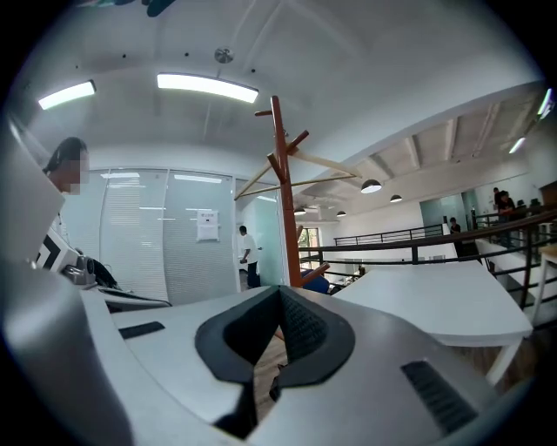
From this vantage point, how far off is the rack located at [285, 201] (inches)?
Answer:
15 in
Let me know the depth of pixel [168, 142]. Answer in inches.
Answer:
67 in
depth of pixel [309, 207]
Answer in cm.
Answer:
581 cm
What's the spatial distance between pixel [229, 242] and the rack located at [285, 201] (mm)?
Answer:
1977 mm
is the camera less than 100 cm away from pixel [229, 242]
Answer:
no
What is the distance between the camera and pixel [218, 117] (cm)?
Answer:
207 cm
